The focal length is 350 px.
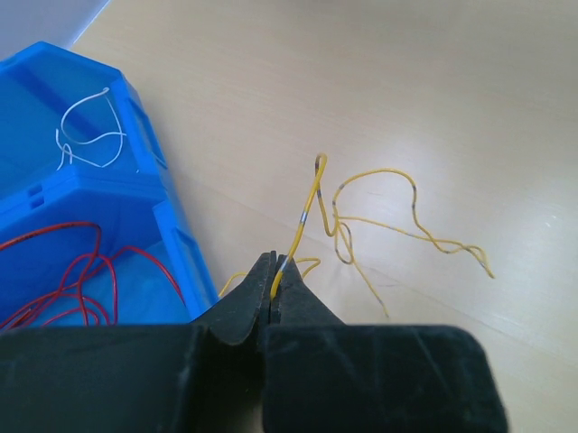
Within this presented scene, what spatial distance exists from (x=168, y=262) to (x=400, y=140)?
24.1cm

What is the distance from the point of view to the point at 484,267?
276 millimetres

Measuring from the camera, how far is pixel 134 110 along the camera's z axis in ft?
1.10

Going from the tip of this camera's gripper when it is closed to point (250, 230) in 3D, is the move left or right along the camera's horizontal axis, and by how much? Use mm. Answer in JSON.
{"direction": "left", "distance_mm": 31}

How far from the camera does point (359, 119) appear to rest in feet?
1.13

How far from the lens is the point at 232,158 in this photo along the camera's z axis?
353 millimetres

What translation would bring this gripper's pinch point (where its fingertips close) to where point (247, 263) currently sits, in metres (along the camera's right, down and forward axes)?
(-0.033, 0.021, 0.162)

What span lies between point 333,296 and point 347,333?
10.28 inches

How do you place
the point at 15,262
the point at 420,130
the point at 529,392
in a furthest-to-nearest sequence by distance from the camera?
1. the point at 420,130
2. the point at 15,262
3. the point at 529,392

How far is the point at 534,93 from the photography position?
32.0 centimetres

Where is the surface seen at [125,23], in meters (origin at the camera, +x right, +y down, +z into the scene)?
(-0.216, -0.258, 0.456)

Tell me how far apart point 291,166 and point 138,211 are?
142 millimetres

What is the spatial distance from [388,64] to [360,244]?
19.5 cm

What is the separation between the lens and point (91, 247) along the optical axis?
0.29 m

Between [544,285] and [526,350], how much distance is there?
5.1cm

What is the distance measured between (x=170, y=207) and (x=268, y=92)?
17.3cm

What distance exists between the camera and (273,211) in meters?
0.32

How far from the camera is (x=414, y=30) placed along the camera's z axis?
37.0cm

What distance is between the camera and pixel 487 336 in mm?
259

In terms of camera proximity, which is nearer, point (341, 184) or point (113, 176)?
point (113, 176)

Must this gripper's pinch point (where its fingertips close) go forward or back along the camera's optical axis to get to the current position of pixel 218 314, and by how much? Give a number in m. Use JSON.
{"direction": "back", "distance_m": 0.065}

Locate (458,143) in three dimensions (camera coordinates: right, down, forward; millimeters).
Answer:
(150, -70, 316)

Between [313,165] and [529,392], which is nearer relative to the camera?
[529,392]

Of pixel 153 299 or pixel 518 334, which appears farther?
pixel 153 299

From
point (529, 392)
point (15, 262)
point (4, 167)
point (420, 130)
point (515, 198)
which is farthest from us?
point (4, 167)

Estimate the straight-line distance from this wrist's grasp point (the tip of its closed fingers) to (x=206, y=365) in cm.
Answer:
10.7

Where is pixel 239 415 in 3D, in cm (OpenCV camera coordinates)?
(-0.9, 3.5, 6.3)
